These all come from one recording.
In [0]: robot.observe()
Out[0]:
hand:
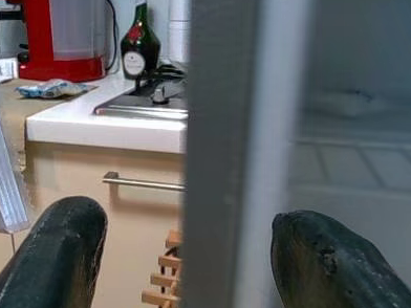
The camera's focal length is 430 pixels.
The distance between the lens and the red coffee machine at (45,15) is 84 cm.
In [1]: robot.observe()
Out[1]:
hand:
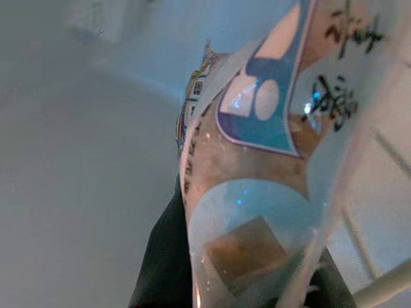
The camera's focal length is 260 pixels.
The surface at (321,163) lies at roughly 7 cm from the camera.
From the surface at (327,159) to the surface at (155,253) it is 5 cm.
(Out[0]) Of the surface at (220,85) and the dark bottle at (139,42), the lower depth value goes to the surface at (220,85).
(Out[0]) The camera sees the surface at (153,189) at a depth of 66 cm.
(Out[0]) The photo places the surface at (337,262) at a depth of 7 cm.
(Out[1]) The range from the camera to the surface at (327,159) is 7 cm.
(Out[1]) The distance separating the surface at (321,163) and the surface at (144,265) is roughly 5 cm.
